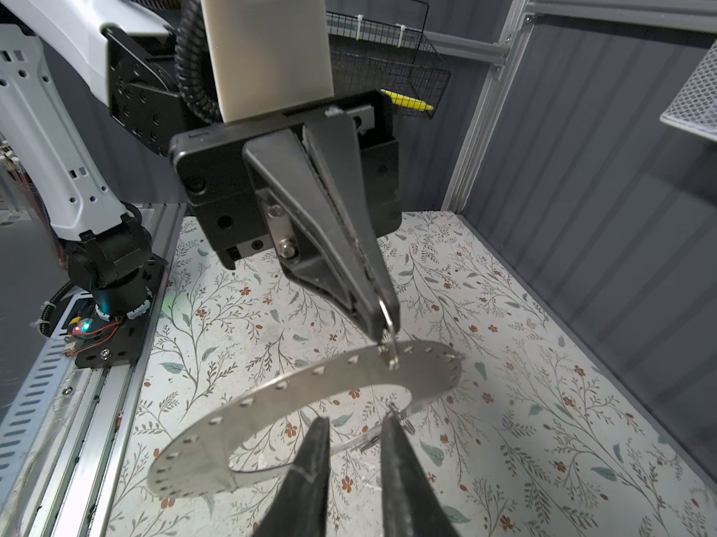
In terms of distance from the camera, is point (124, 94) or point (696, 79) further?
point (696, 79)

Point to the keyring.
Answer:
[297, 386]

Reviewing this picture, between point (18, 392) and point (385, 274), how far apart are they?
0.515 metres

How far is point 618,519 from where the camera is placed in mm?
363

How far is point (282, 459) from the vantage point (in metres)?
0.356

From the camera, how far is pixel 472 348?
0.520m

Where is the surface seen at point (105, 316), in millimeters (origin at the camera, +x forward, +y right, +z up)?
(440, -368, -66)

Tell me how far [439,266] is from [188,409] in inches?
20.56

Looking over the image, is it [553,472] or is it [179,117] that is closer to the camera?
[179,117]

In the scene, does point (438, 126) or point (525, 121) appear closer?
point (525, 121)

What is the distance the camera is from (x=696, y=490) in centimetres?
40.3

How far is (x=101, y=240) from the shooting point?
0.374 meters

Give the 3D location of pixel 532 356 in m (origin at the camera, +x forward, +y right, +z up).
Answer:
(0.526, 0.301, -0.142)

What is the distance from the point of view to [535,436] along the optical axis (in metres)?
0.422

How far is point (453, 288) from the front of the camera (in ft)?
2.069

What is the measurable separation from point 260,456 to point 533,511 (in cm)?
32.2

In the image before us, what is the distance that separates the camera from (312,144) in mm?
114

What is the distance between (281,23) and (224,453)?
15.2 centimetres
